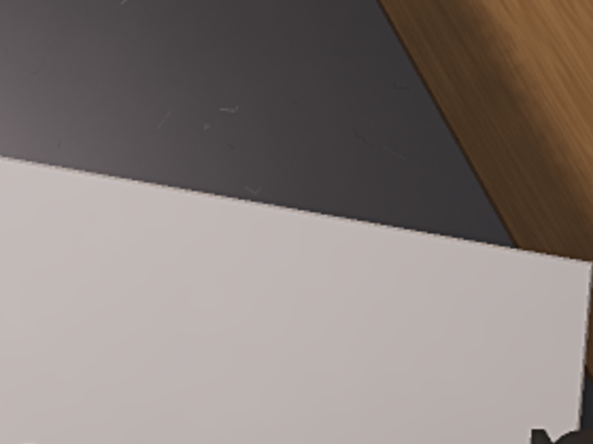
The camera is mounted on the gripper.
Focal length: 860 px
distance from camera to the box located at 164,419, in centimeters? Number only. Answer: 16
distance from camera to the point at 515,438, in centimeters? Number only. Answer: 17
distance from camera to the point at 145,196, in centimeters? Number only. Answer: 17
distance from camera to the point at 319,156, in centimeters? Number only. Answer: 23
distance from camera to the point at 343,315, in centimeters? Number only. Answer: 17
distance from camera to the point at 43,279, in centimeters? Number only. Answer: 16
